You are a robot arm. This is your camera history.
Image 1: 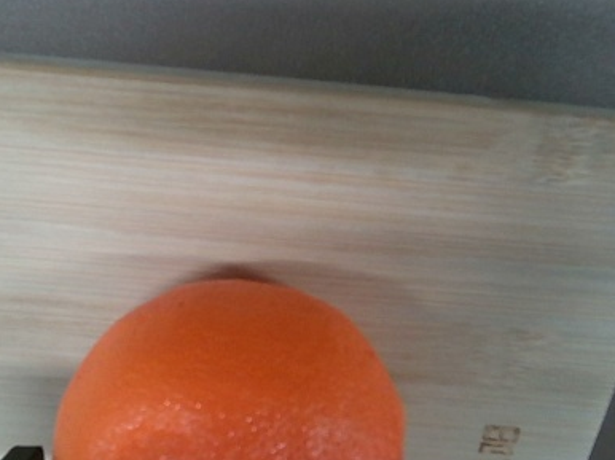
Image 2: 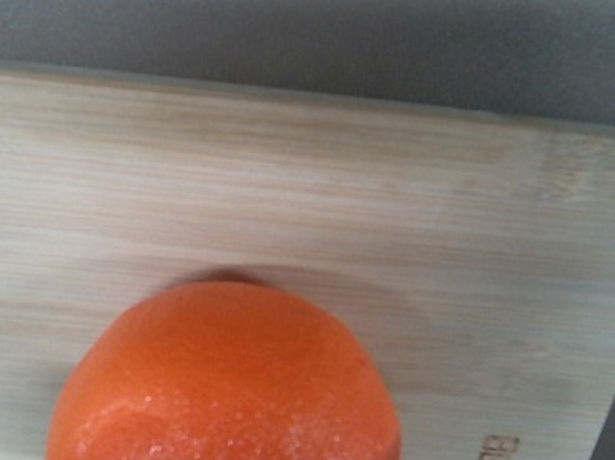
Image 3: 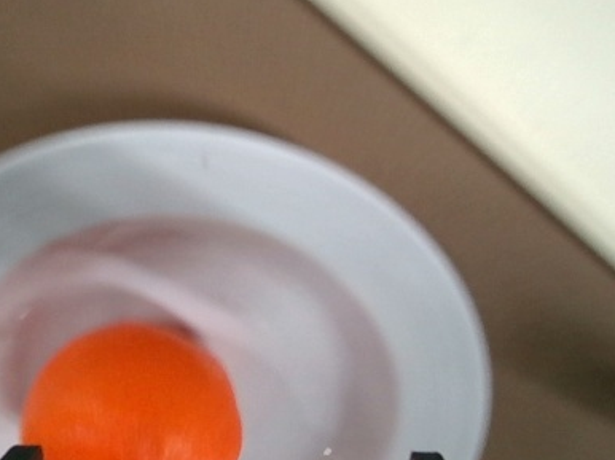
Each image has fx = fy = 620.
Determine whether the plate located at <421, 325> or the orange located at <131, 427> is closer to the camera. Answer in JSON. {"value": "orange"}
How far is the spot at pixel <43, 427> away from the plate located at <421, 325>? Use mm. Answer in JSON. {"value_mm": 126}
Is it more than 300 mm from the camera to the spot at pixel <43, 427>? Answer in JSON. {"value": false}
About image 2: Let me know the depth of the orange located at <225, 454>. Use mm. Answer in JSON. {"value_mm": 104}
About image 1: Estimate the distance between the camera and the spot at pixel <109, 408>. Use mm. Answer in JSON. {"value_mm": 113}
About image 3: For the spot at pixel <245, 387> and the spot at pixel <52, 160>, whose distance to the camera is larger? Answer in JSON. {"value": "spot at pixel <245, 387>"}
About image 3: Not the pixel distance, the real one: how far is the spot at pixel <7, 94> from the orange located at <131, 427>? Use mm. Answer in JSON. {"value_mm": 112}
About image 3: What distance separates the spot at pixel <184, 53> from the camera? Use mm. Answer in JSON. {"value_mm": 193}
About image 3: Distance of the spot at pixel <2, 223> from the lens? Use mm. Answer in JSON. {"value_mm": 193}
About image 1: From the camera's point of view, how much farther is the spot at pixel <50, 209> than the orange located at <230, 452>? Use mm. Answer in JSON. {"value_mm": 31}
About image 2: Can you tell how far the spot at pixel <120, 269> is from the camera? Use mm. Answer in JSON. {"value_mm": 148}
